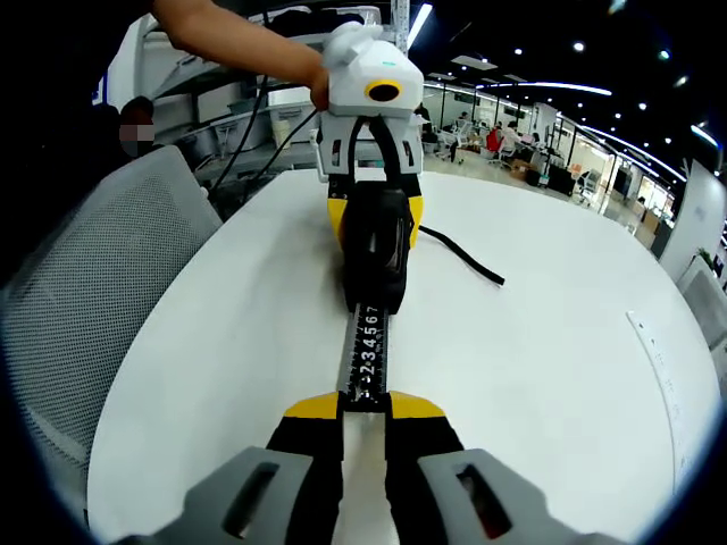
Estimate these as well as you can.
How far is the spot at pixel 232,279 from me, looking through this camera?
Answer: That's 0.213 metres.
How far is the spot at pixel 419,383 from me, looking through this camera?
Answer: That's 0.142 metres.
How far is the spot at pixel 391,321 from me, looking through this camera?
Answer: That's 0.181 metres.
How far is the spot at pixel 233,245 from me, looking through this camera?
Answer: That's 0.260 metres.
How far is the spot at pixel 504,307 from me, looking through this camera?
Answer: That's 0.194 metres.
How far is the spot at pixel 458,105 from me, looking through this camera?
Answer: That's 4.256 metres.
